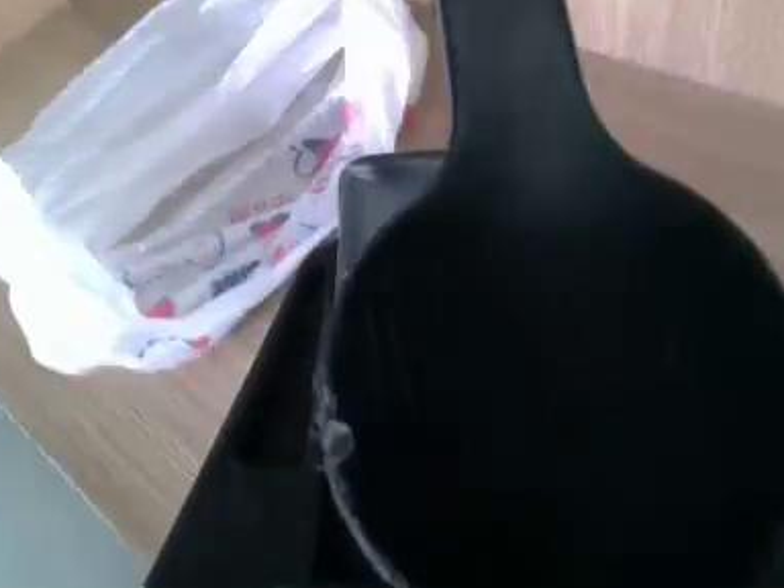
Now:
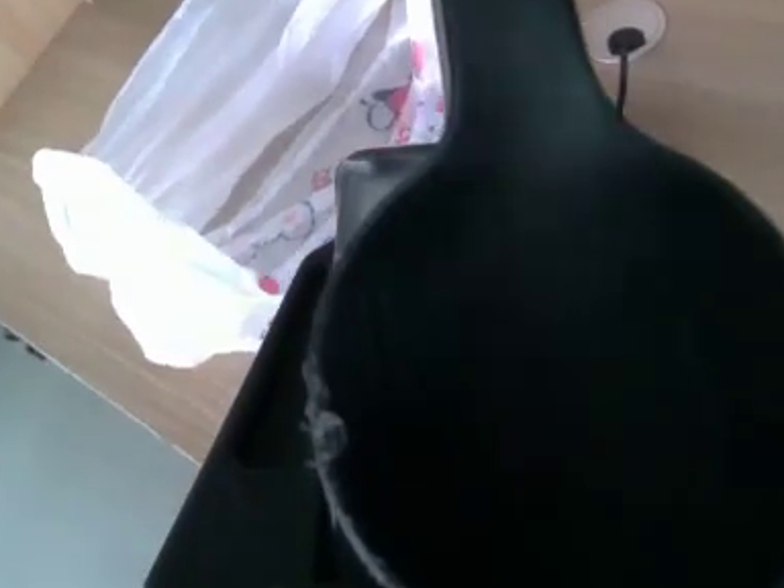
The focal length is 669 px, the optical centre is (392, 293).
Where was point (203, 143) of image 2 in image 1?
[131, 161]
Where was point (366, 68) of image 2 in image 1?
[302, 116]
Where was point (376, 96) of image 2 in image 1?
[305, 144]
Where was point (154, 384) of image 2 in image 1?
[37, 387]
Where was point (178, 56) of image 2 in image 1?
[118, 75]
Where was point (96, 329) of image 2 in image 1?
out of view
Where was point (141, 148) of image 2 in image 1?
[66, 156]
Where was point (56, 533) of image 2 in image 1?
out of view
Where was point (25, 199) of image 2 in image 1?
out of view
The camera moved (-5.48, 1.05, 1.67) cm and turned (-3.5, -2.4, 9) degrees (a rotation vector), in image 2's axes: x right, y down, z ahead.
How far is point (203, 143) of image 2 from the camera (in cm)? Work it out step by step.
In image 1: (131, 161)
Lens distortion: small
Corrected for the turn = (131, 161) rotated by (3.5, 2.4, -9) degrees = (139, 161)
Shift in x = 139 − 203 = -64 px
Pixels from centre = 139 − 392 = -253 px
Depth = (focal length × move right − pixels from centre × move ahead) ÷ shift = (669 × (-5.48) − (-253) × 1.67) ÷ (-64) = (-3666.12 − (-422.51)) ÷ (-64) = -3243.61 ÷ (-64) = 50.7 cm
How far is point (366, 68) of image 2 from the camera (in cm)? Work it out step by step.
In image 1: (302, 116)
Lens distortion: small
Corrected for the turn = (302, 116) rotated by (3.5, 2.4, -9) degrees = (299, 87)
Shift in x = 299 − 366 = -67 px
Pixels from centre = 299 − 392 = -93 px
Depth = (focal length × move right − pixels from centre × move ahead) ÷ shift = (669 × (-5.48) − (-93) × 1.67) ÷ (-67) = (-3666.12 − (-155.31)) ÷ (-67) = -3510.81 ÷ (-67) = 52.4 cm
